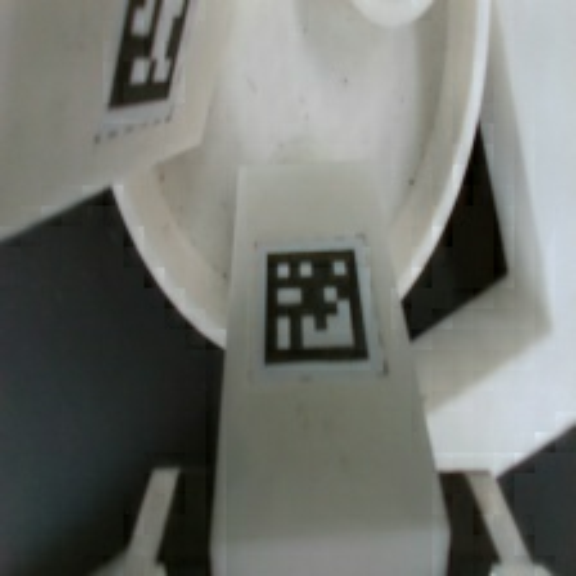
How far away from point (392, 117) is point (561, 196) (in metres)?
0.048

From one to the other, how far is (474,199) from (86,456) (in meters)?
0.160

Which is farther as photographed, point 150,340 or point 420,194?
point 150,340

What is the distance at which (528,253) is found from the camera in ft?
0.396

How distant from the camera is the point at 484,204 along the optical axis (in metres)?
0.140

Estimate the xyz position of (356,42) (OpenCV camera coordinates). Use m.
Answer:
(0.017, -0.037, 0.111)

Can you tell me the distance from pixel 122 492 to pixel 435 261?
0.444ft

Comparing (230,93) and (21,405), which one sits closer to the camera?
(230,93)

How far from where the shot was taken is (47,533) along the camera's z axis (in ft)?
0.576

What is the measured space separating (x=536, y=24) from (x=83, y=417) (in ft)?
0.563

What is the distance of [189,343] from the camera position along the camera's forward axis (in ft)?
0.512

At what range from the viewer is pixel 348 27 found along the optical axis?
0.111 meters

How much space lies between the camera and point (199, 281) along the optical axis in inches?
4.36

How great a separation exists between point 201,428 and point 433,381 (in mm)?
89

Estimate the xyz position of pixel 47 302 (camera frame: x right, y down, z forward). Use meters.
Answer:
(-0.093, 0.004, 0.156)

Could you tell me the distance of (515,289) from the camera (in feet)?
0.445

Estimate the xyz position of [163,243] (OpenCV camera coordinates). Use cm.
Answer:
(-3.3, -0.6, 10.5)

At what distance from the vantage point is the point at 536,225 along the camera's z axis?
0.368 ft

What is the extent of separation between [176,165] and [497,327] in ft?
0.338

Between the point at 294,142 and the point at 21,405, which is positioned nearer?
the point at 294,142

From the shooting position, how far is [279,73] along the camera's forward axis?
4.47 inches
